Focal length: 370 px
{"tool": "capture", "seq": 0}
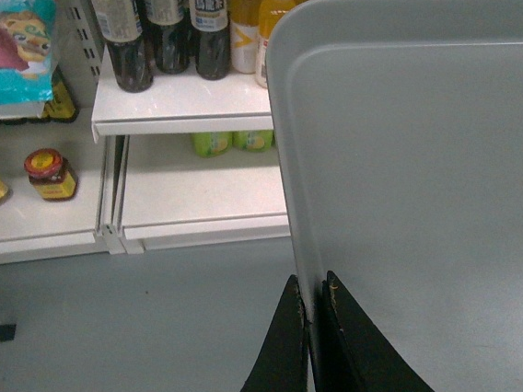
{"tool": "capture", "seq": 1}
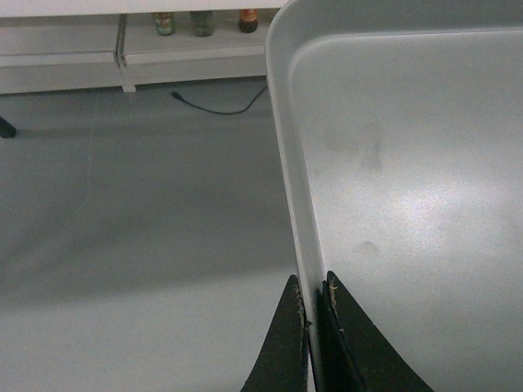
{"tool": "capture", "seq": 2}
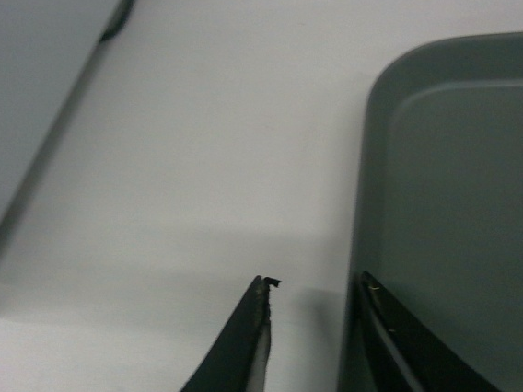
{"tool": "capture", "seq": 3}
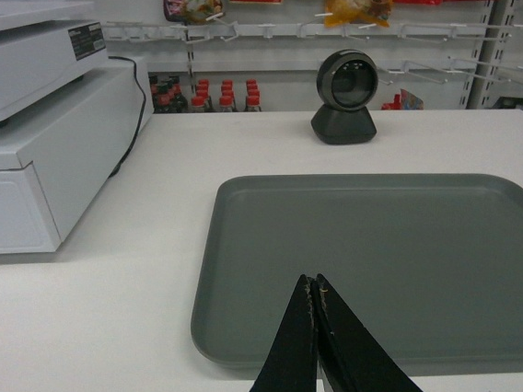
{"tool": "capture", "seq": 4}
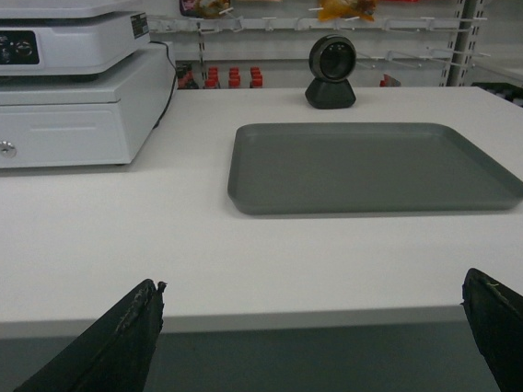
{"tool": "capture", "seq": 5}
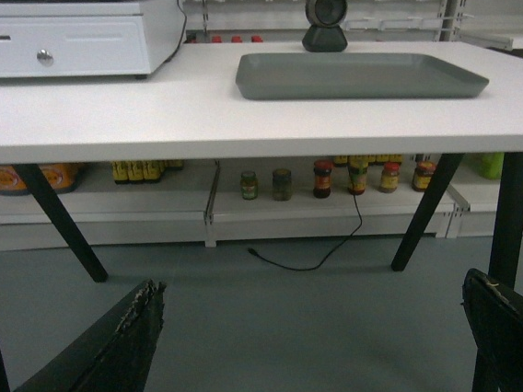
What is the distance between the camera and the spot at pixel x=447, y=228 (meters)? That's 1.419 metres.
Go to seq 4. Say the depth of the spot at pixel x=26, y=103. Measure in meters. 0.455 metres, roughly.
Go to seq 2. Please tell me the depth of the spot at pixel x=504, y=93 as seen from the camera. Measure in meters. That's 0.131 metres.
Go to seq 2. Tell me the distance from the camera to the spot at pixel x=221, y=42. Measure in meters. Roughly 0.202 metres from the viewpoint.
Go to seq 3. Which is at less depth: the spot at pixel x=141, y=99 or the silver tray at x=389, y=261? Should be the silver tray at x=389, y=261.
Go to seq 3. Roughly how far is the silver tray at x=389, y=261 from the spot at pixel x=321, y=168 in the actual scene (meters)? The distance is about 0.205 metres.
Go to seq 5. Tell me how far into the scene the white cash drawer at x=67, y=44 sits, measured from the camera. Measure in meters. 0.559 metres, roughly.
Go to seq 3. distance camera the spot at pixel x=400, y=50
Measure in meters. Somewhere near 1.141 metres.
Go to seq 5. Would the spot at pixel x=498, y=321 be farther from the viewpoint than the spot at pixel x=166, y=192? no
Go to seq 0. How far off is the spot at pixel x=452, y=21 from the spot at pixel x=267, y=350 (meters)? 0.153 metres or so.
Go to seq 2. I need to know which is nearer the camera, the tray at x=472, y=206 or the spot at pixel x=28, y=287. The tray at x=472, y=206 is closer to the camera.
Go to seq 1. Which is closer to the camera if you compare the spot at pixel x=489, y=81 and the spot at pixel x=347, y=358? The spot at pixel x=347, y=358 is the nearer one.
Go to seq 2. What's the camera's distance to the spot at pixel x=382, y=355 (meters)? Somewhere near 0.073 metres.
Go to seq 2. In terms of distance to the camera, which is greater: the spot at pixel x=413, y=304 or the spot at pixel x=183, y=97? The spot at pixel x=183, y=97, it's more distant.
